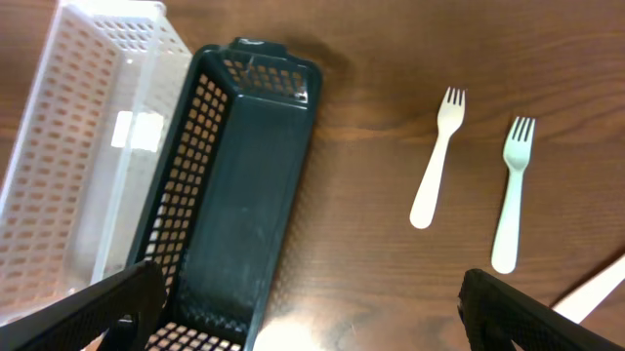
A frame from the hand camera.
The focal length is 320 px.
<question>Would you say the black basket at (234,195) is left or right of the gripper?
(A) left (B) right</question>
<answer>A</answer>
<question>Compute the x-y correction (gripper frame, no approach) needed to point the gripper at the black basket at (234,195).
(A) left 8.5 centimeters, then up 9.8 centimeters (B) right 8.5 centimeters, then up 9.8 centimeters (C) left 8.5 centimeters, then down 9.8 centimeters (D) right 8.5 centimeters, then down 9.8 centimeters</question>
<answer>C</answer>
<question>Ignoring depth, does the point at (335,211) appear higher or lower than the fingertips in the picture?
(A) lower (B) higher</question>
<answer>B</answer>
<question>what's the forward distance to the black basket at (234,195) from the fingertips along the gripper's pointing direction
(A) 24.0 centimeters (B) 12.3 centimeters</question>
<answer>A</answer>
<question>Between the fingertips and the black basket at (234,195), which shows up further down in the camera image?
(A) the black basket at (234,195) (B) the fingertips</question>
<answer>B</answer>
